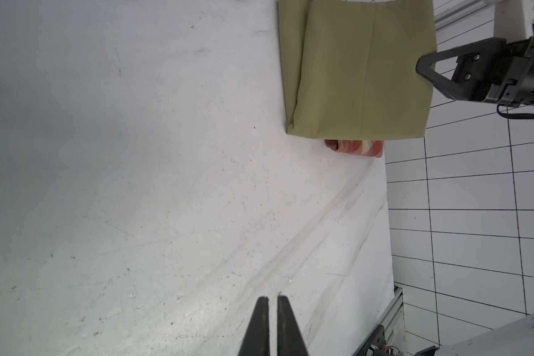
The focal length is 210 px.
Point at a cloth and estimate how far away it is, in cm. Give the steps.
Pixel: (357, 93)
Edges: (282, 69), (415, 69)
Apparent size = 415 - 282 = 133 px
Actual size ~ 18.8 cm
Depth = focal length * actual size / apparent size = 210 * 18.8 / 133 = 29.7 cm
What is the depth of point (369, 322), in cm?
49.9
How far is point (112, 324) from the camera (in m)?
0.157
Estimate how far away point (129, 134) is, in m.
0.172
